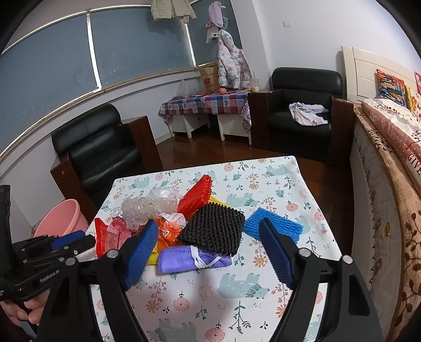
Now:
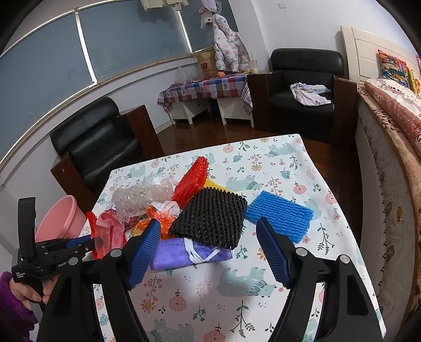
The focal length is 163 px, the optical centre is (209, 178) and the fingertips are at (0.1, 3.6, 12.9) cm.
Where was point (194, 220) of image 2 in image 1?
[199, 231]
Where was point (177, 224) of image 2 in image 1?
[185, 233]
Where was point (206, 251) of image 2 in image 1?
[209, 258]
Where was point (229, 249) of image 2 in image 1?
[229, 256]
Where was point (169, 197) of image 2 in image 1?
[175, 209]
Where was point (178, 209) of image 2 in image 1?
[184, 220]
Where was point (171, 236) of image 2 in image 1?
[178, 244]
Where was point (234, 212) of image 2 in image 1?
[234, 225]
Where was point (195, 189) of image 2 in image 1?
[200, 204]
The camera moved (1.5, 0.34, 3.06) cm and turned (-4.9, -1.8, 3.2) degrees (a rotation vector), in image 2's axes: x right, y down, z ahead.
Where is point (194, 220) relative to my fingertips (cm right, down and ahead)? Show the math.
Match in image 1: (199, 231)
Lens distortion: small
Corrected for the turn = (199, 231) rotated by (4.9, 1.8, -3.2) degrees = (207, 216)
Disparity in x = 207 - 194 = 13 px
Pixels from centre = 207 - 209 = -2 px
Depth = (focal length · move right - pixels from centre · move ahead) / disparity = (163 · 1.5 - (-2) · 3.06) / 13 = (244.5 - (-6.12)) / 13 = 250.62 / 13 = 19.3 cm
Right of the camera ≈ -1.9 cm
Down from the camera ≈ 5.1 cm
From the fingertips = (right, down, depth) - fingertips = (-1.9, 5.1, 19.3) - (0.1, 3.6, 12.9) = (-2.0, 1.5, 6.4) cm
Would closing now pinch that exact spot? no
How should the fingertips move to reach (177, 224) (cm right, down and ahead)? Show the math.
Match in image 1: (185, 233)
Lens distortion: small
Corrected for the turn = (185, 233) rotated by (4.9, 1.8, -3.2) degrees = (193, 219)
Disparity in x = 193 - 177 = 16 px
Pixels from centre = 193 - 209 = -16 px
Depth = (focal length · move right - pixels from centre · move ahead) / disparity = (163 · 1.5 - (-16) · 3.06) / 16 = (244.5 - (-48.96)) / 16 = 293.46 / 16 = 18.3 cm
Right of the camera ≈ -3.7 cm
Down from the camera ≈ 5.3 cm
From the fingertips = (right, down, depth) - fingertips = (-3.7, 5.3, 18.3) - (0.1, 3.6, 12.9) = (-3.8, 1.7, 5.4) cm
Would closing now pinch that exact spot? no
